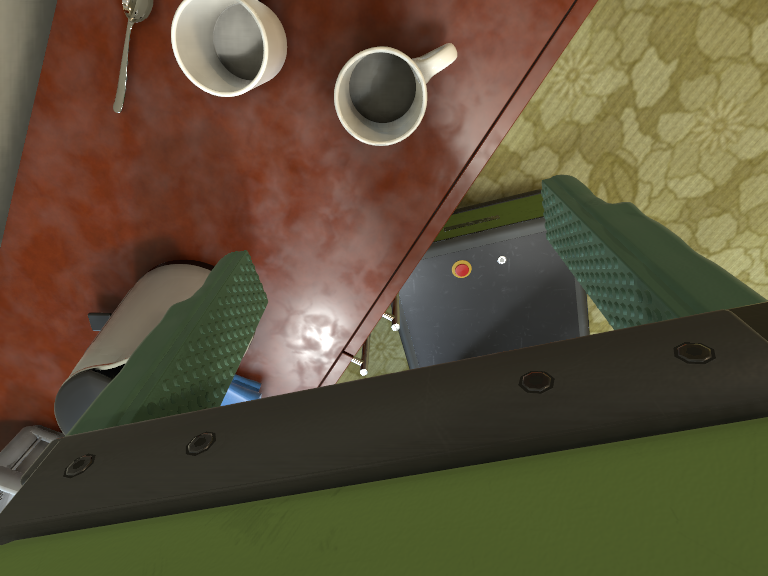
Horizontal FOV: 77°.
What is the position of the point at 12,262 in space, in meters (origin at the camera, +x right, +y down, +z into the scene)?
(-0.460, -0.032, 0.603)

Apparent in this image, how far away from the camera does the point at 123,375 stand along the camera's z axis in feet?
0.400

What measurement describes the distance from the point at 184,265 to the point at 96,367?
0.179m

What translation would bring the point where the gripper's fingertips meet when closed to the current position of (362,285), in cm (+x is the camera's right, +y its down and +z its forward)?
(-3.1, 1.3, 42.5)

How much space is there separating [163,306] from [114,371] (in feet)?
0.397

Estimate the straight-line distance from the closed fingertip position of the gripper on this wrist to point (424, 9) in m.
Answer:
0.381

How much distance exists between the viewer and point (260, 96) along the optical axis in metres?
0.508

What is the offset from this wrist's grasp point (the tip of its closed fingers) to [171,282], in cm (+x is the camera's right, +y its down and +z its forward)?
(-24.3, 1.0, 36.1)

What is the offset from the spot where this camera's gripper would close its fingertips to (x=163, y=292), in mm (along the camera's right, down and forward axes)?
(-244, 21, 344)

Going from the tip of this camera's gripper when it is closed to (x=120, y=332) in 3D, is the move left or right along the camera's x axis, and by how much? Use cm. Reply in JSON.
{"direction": "left", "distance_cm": 26.0}

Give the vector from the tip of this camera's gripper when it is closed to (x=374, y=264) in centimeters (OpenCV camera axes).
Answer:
(-1.6, -1.2, 41.1)

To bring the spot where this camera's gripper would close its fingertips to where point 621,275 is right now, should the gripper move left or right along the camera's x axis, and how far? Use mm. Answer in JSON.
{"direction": "right", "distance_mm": 50}

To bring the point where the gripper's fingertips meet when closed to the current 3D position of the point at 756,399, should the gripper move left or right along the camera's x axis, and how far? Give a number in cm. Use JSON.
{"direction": "right", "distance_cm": 3.8}

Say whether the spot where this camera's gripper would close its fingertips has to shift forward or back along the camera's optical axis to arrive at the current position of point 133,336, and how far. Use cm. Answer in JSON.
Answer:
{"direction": "forward", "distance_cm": 28.0}

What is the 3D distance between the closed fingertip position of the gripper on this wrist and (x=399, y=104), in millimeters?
362

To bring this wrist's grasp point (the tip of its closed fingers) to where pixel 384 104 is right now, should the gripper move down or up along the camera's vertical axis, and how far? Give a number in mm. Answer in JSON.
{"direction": "up", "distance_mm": 173}

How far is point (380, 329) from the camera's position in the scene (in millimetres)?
1586

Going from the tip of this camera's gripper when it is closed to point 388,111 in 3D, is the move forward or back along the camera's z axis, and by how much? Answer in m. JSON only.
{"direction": "forward", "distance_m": 0.321}

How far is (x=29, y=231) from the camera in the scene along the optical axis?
58.3 cm

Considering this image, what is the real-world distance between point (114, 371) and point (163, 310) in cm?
12.2
